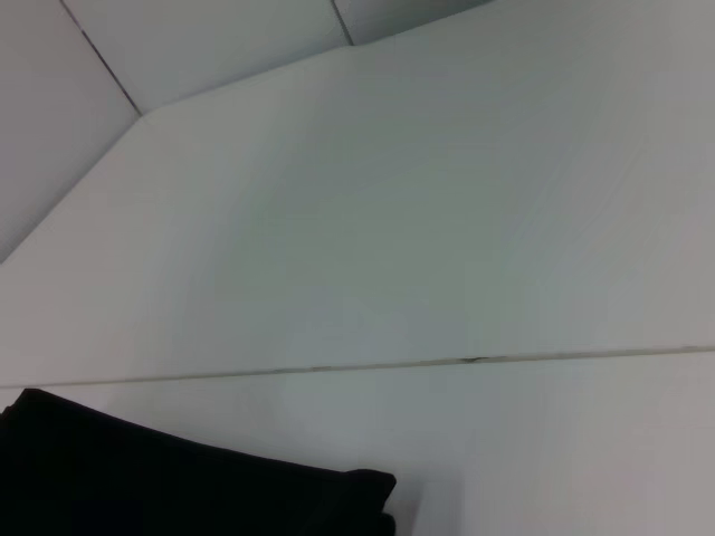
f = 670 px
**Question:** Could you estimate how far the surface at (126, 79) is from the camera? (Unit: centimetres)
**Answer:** 109.8 centimetres.

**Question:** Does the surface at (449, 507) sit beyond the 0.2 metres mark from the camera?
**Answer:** yes

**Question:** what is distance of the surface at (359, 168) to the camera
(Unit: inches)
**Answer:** 25.9 inches, roughly.

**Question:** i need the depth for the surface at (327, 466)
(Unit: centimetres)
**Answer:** It's 38.9 centimetres away.

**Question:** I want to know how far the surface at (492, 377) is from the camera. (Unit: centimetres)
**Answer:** 38.5 centimetres.

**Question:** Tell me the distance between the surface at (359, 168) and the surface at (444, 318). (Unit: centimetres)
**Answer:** Around 25.9 centimetres, point to point.

